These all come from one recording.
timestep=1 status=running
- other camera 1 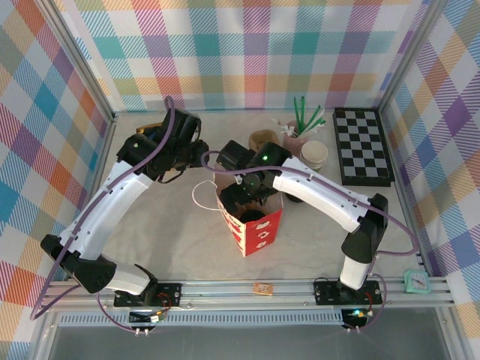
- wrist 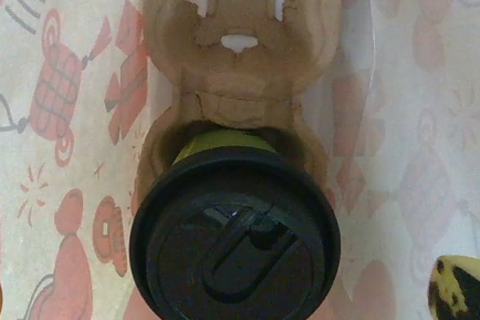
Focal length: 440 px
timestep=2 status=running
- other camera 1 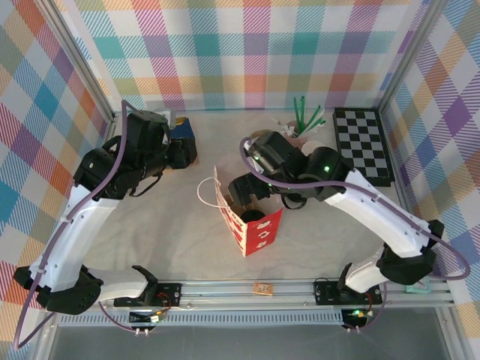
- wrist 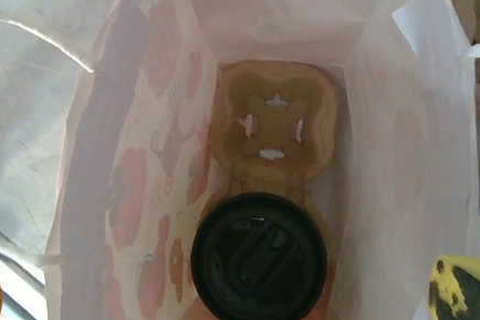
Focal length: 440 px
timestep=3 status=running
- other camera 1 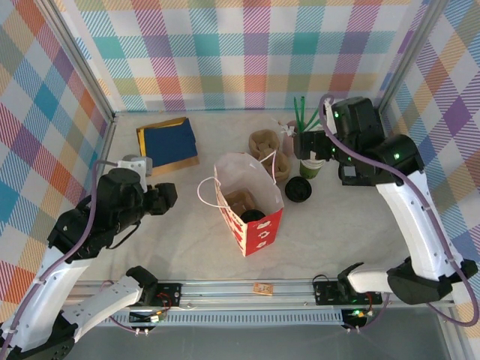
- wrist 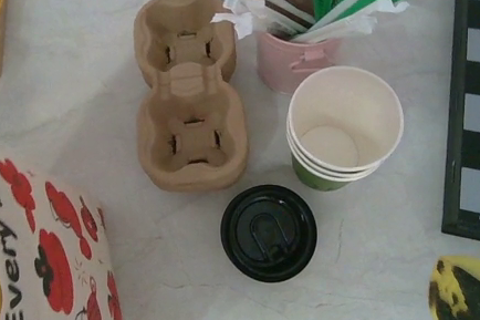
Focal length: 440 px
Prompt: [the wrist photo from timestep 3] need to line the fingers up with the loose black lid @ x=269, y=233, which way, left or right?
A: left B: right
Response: B

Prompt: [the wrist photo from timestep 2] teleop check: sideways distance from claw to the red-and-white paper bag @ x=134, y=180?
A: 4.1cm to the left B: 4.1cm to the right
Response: A

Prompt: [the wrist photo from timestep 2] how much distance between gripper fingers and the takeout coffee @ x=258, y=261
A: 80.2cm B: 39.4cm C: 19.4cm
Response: C

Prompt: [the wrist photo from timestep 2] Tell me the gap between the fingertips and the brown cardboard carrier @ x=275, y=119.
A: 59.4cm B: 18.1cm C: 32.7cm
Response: C

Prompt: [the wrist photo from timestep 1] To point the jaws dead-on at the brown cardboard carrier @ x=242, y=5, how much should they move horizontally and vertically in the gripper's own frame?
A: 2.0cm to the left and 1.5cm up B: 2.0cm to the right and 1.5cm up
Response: B

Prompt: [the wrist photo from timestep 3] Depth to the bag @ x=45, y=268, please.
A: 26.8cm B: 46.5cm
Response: A

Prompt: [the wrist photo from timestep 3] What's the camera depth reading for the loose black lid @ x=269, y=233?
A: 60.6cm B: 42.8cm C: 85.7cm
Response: B

